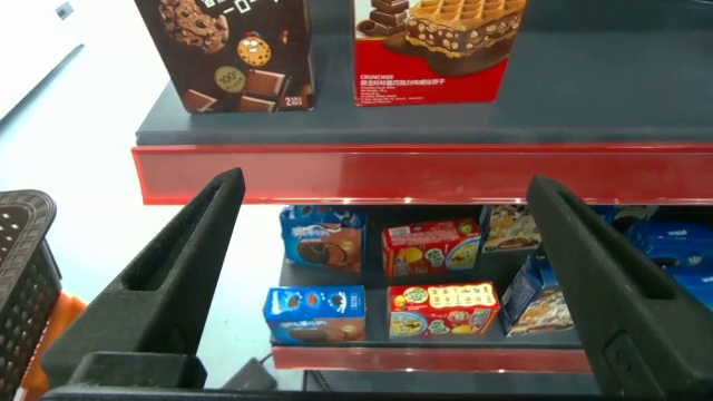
**How much distance separates the camera from the brown cookie box located at (228, 50)?**
Approximately 21.2 cm.

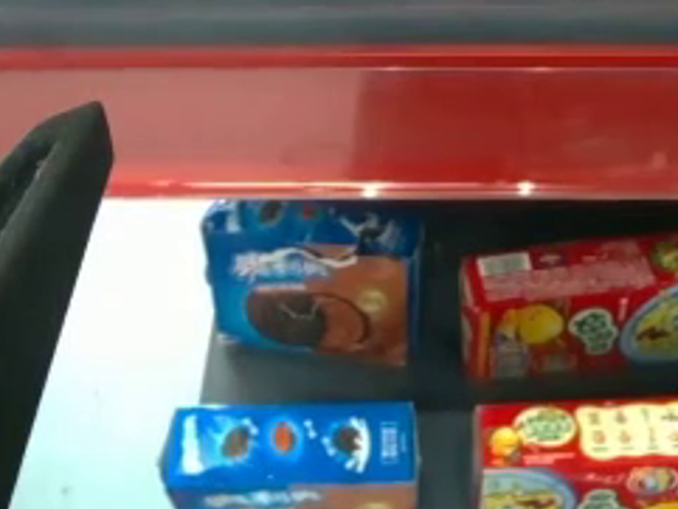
**How much distance separates the camera from the red carton located at (583, 305)?**
Approximately 55.0 cm.

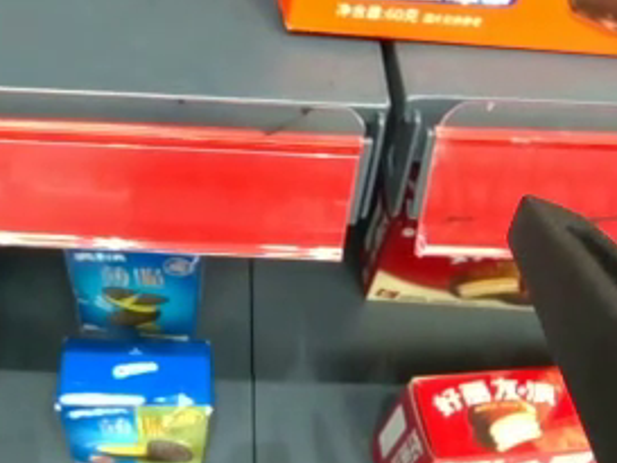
**How much distance separates the camera from point (611, 71)?**
Approximately 23.6 cm.

